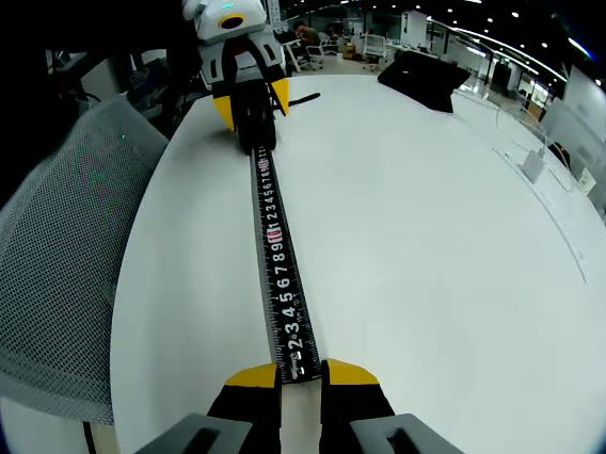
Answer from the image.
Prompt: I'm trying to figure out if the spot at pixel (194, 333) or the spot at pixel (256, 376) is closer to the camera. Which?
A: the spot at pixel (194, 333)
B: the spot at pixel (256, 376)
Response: B

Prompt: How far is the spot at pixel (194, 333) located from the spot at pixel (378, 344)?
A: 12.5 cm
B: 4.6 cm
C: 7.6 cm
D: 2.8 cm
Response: A

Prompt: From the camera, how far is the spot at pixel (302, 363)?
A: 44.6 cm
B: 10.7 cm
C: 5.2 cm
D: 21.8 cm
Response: B

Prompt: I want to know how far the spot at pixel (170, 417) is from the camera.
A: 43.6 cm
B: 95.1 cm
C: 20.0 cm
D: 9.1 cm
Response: D

